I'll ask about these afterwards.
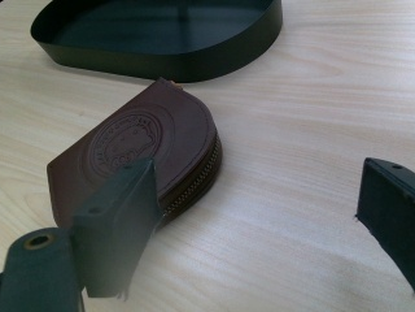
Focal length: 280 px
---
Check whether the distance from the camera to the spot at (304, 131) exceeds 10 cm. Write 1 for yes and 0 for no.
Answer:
1
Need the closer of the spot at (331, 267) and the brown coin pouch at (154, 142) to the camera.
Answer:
the spot at (331, 267)
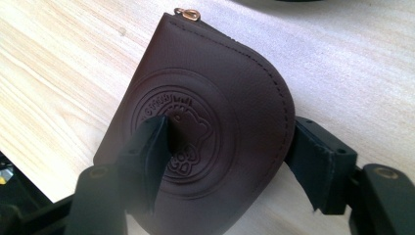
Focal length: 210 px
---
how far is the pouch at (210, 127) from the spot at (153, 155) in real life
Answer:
2.5 cm
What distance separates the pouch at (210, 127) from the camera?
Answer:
8.6 cm
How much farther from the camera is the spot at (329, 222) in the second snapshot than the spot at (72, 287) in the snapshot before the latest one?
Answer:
5.7 cm
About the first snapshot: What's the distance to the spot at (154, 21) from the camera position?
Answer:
32.3 cm
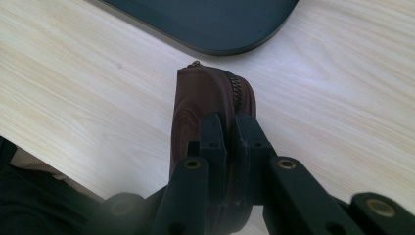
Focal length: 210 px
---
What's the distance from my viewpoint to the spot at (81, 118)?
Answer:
24.9 cm
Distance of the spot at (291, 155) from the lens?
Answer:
22.1 cm
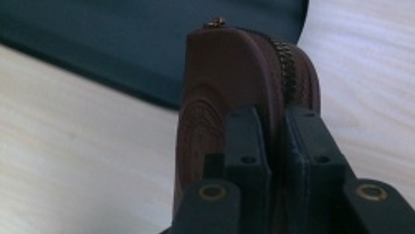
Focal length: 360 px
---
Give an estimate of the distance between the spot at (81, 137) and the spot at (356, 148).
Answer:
21.3 cm
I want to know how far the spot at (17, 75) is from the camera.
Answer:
29.8 cm
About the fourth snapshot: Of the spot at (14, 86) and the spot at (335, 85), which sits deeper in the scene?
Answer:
the spot at (14, 86)
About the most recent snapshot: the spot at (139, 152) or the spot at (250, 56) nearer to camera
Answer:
the spot at (250, 56)
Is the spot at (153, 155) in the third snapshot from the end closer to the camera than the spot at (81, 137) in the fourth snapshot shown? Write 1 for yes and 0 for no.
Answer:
1
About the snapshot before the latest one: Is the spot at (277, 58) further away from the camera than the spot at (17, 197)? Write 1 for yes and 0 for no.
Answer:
0
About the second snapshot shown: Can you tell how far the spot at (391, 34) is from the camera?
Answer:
9.5 cm
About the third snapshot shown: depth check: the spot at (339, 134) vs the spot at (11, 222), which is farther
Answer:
the spot at (11, 222)
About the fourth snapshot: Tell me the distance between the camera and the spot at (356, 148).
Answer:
26.1 cm
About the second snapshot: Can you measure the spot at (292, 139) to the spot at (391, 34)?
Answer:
7.1 cm
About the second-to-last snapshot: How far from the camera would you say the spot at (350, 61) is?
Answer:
20.5 cm
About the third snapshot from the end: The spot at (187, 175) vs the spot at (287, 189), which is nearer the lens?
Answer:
the spot at (187, 175)
